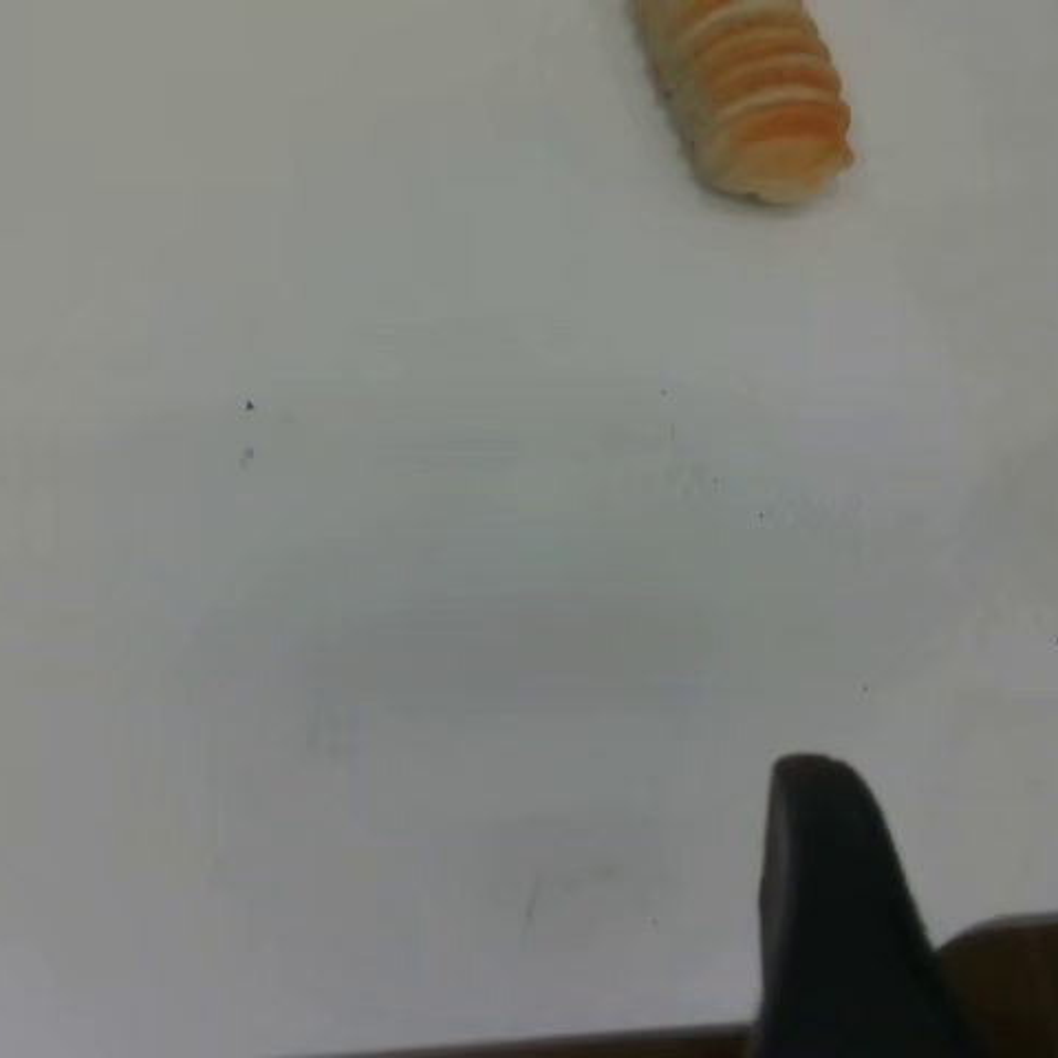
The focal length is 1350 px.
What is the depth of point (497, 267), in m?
0.535
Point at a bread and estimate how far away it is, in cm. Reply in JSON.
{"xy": [750, 82], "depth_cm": 51.9}
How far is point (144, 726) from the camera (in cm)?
45.4
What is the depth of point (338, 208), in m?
0.549
